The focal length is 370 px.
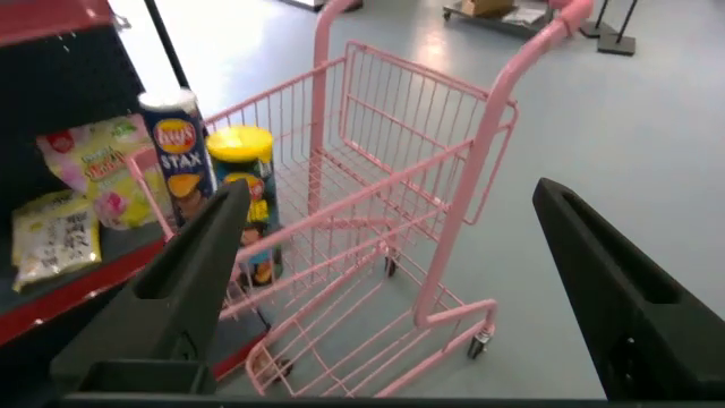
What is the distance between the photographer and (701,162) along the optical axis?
1.655 meters

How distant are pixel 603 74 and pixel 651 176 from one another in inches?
39.16

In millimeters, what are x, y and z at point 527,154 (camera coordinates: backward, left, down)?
(-1697, -760, -250)

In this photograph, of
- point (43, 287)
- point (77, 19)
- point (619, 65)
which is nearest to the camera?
point (77, 19)

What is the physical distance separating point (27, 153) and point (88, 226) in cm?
22.6

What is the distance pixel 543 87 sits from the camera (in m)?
2.160

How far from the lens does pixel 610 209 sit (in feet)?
4.773

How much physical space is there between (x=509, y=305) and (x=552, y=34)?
89.3 centimetres

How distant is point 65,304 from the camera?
26.29 inches

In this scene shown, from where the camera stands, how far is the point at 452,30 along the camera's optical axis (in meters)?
3.075

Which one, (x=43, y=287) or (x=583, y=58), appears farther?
(x=583, y=58)

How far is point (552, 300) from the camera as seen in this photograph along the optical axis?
1151 mm

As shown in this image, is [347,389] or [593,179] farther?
[593,179]

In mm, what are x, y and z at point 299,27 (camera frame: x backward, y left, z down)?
(-3216, 528, -1577)

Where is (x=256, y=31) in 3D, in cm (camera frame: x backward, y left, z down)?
(-318.0, 89.1, -153.0)

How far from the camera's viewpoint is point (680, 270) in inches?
49.44

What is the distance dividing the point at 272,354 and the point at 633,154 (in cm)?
175.2

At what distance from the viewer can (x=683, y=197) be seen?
1.499 meters

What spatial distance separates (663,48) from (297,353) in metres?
3.131

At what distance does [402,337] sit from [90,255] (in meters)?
0.774

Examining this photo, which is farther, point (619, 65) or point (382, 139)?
point (619, 65)

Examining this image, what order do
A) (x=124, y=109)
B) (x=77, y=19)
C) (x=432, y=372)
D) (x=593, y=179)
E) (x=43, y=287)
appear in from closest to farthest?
(x=77, y=19) < (x=43, y=287) < (x=124, y=109) < (x=432, y=372) < (x=593, y=179)

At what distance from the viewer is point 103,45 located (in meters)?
0.764
